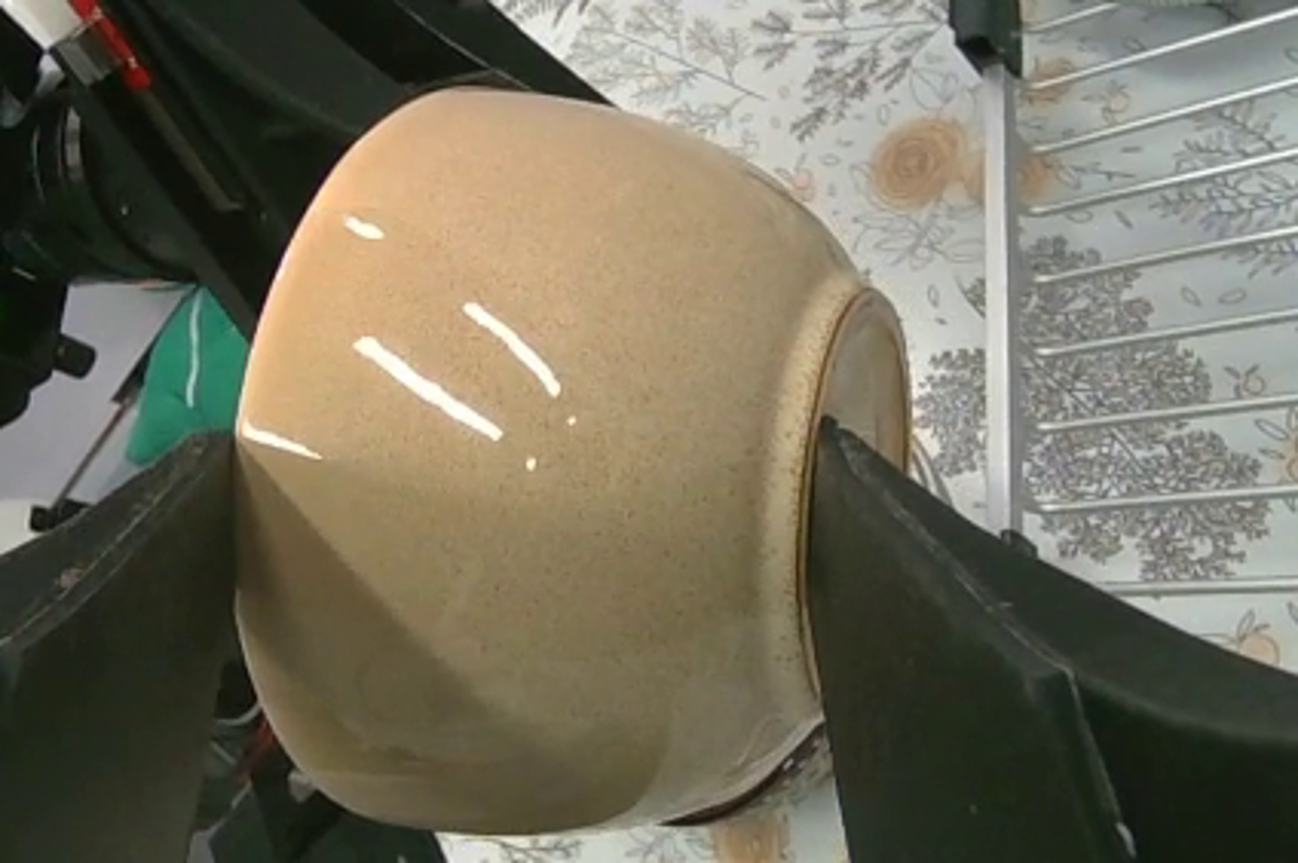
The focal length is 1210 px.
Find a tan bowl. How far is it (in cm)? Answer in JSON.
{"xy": [555, 347], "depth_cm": 13.6}
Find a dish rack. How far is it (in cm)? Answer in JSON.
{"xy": [1256, 194], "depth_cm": 37.2}
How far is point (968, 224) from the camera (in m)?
0.440
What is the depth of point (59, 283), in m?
0.313
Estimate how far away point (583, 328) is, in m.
0.137
